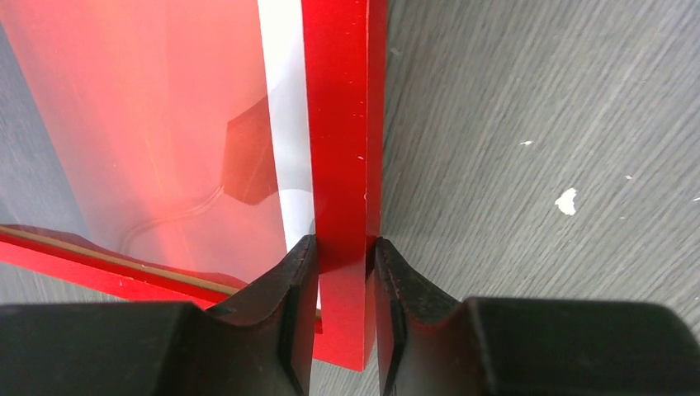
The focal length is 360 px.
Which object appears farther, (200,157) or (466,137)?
(200,157)

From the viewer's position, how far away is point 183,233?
19.2 cm

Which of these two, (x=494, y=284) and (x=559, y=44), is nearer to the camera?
(x=559, y=44)

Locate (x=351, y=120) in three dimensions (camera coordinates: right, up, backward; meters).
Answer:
(0.000, 0.026, -0.115)

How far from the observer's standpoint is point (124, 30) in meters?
0.148

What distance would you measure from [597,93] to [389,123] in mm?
67

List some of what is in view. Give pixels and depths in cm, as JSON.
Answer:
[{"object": "bare worktop", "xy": [536, 99], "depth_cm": 11.5}]

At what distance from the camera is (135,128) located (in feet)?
0.562

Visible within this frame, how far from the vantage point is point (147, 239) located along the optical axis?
206 millimetres

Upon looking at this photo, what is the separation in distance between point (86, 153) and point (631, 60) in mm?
244

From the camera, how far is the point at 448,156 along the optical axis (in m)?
0.134

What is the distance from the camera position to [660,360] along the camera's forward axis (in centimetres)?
3.1

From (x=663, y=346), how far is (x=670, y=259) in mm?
128

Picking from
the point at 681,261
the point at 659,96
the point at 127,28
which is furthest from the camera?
the point at 127,28

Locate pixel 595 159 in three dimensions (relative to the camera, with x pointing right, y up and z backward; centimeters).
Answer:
(8.2, 1.4, -11.8)

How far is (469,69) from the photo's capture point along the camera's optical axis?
0.386 feet

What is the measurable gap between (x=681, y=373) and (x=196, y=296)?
0.204 metres

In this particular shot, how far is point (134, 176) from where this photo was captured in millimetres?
187
